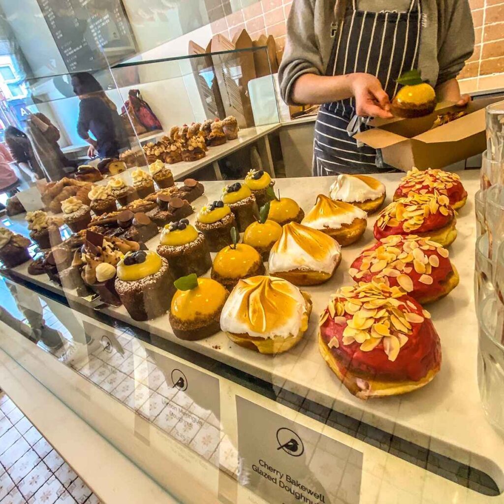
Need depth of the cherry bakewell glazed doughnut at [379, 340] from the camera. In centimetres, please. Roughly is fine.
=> 33 cm
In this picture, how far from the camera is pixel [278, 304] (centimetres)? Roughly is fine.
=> 40 cm
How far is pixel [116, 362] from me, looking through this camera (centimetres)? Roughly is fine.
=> 43 cm
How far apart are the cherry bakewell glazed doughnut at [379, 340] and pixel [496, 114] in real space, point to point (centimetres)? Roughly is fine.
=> 21 cm
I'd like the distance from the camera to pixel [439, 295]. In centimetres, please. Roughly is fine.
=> 40 cm
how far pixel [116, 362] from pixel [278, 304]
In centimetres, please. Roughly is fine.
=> 17 cm
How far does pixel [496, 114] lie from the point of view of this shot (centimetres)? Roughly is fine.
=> 37 cm
